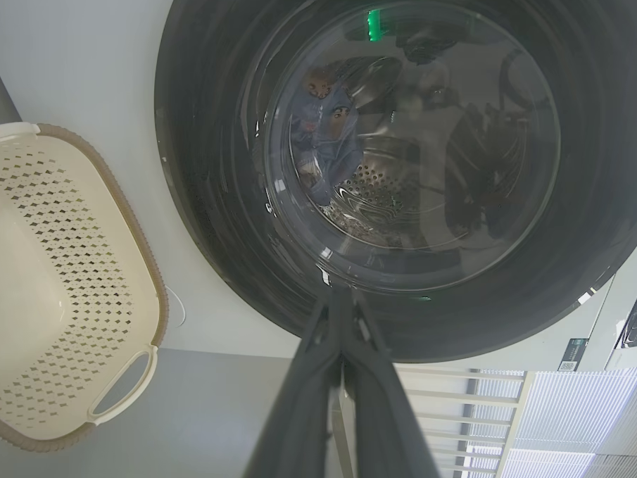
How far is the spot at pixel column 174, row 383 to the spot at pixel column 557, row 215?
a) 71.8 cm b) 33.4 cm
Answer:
a
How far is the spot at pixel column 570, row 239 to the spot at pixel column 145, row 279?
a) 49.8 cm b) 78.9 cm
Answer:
a
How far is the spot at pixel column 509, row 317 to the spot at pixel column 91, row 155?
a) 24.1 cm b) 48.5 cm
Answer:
b
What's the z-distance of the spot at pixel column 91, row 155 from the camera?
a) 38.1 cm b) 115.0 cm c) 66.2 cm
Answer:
a
